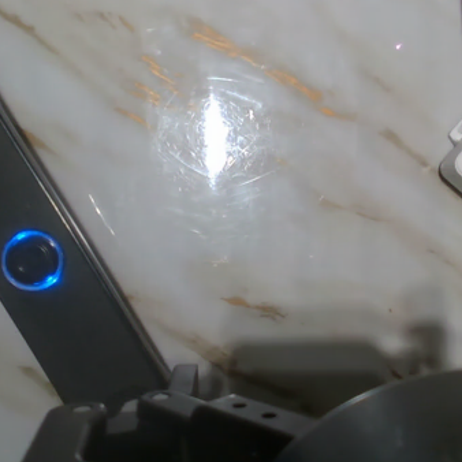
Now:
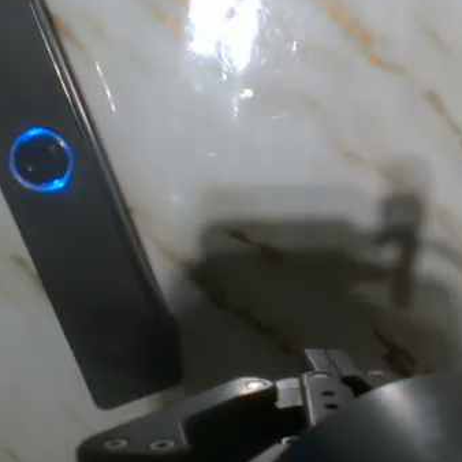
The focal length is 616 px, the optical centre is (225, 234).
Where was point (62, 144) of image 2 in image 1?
[50, 242]
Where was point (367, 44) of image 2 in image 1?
[318, 100]
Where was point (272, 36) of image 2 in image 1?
[229, 109]
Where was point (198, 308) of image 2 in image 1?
[212, 383]
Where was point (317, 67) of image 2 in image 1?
[277, 129]
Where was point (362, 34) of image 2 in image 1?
[312, 92]
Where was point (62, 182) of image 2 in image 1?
[55, 278]
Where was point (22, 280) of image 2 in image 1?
[33, 390]
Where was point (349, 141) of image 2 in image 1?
[322, 190]
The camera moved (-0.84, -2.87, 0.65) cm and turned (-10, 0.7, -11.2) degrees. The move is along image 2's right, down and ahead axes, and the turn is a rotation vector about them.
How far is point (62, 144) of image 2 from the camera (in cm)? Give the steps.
In image 1: (50, 242)
Lens distortion: small
Corrected for the turn = (50, 242) rotated by (10, -0.7, 11.2) degrees = (51, 98)
Disparity in y = 98 - 144 = -46 px
Pixels from centre = 98 - 234 = -136 px
Depth = (focal length * move down - pixels from centre * move ahead) / disparity = (616 * (-2.87) - (-136) * 0.65) / (-46) = (-1767.92 - (-88.4)) / (-46) = -1679.52 / (-46) = 36.5 cm
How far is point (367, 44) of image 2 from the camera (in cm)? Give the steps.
In image 1: (318, 100)
Lens distortion: small
Corrected for the turn = (318, 100) rotated by (10, -0.7, 11.2) degrees = (351, 4)
Disparity in y = 4 - 44 = -40 px
Pixels from centre = 4 - 234 = -230 px
Depth = (focal length * move down - pixels from centre * move ahead) / disparity = (616 * (-2.87) - (-230) * 0.65) / (-40) = (-1767.92 - (-149.5)) / (-40) = -1618.42 / (-40) = 40.5 cm
